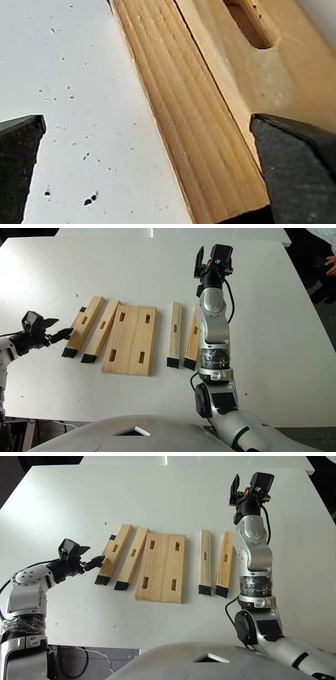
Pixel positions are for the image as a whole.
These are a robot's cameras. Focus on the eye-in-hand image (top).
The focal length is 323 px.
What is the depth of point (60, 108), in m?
0.127
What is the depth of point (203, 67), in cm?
12.4
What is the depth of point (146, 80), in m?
0.125
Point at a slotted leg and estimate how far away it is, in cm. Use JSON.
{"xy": [255, 37], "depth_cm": 12.0}
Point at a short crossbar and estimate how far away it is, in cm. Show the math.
Position in the image: (179, 80)
Edge pixels: (158, 128), (226, 103)
Span in the image = √((226 - 158)² + (128 - 103)²) = 72 px
True span ≈ 2.6 cm
Distance from the camera = focal length × true span / span in the image = 323 × 2.6 / 72 = 11.7 cm
